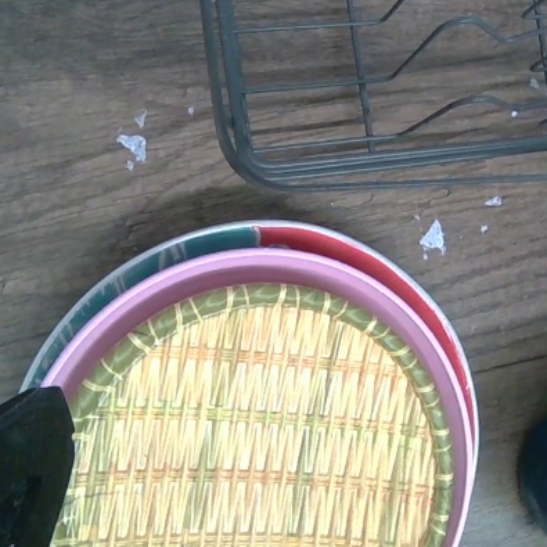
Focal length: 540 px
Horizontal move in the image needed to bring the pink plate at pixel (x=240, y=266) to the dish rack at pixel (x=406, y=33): right.
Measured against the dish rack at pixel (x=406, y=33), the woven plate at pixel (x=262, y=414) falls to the left in the image.
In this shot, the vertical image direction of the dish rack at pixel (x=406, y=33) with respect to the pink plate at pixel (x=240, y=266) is up.
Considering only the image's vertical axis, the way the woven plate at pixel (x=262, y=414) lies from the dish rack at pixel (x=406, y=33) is down.
